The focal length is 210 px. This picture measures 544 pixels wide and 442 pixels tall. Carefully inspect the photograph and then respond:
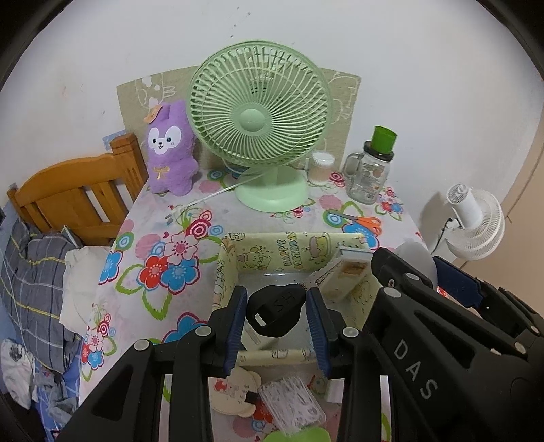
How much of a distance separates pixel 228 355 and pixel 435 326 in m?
0.070

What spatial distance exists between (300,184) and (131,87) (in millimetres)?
496

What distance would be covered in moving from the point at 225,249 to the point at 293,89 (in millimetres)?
218

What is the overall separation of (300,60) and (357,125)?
1.098 feet

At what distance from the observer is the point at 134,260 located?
13.24 inches

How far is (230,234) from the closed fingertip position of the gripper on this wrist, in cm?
14.7

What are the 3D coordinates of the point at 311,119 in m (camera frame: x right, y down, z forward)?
(0.051, -0.163, 0.252)

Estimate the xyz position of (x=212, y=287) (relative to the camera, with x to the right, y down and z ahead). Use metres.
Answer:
(-0.099, 0.080, 0.319)

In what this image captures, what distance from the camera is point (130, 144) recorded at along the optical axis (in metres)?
0.396

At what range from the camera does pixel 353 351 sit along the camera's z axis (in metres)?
0.062

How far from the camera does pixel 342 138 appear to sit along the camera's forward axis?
1.596 ft

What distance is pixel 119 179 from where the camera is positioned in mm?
501

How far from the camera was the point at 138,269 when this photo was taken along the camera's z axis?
32.6 cm

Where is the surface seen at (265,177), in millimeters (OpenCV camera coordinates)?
(-20, -132, 443)

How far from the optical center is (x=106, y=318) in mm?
255

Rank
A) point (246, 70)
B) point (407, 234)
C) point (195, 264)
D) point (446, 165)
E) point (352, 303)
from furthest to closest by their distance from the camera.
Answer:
point (446, 165), point (407, 234), point (195, 264), point (352, 303), point (246, 70)

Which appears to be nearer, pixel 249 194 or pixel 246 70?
pixel 246 70

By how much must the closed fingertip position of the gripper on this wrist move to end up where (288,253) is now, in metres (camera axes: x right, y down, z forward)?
(0.020, -0.013, 0.160)

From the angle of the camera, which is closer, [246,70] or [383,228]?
[246,70]

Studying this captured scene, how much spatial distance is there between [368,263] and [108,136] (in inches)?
26.50

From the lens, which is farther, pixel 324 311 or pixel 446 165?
pixel 446 165

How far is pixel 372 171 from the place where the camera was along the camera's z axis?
1.328ft

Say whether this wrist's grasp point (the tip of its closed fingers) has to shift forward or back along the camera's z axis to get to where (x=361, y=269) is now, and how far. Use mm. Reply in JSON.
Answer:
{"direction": "forward", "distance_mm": 91}

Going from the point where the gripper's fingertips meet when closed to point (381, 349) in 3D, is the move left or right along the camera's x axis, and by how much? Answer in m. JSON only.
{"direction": "right", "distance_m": 0.034}

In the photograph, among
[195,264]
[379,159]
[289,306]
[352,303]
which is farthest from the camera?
[379,159]

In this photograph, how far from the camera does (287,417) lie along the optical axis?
186 mm

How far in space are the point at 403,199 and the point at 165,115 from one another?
31.11 inches
